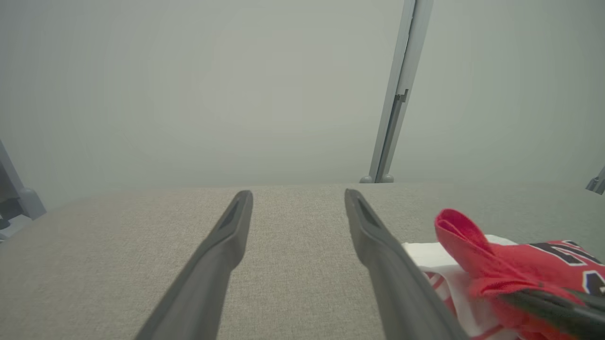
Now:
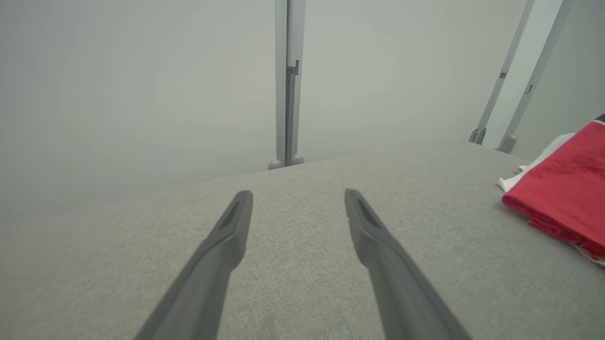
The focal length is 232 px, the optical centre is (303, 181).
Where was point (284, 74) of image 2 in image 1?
[392, 100]
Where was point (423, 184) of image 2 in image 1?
[530, 221]
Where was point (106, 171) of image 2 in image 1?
[239, 163]
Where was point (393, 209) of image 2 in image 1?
[499, 236]
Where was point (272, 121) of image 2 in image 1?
[373, 141]
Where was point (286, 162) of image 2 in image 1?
[376, 179]
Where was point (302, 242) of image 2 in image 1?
[417, 243]
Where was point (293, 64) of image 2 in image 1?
[402, 92]
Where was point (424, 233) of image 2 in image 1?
hidden
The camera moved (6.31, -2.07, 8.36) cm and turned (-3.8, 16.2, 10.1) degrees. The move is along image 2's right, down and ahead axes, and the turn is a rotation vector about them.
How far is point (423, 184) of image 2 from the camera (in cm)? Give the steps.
Same point in image 1: (530, 221)
Lens distortion: too large to triangulate
Depth by eye ≈ 33.3 cm
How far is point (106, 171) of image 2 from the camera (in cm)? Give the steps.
Same point in image 1: (239, 163)
Lens distortion: too large to triangulate
Depth by eye ≈ 48.1 cm
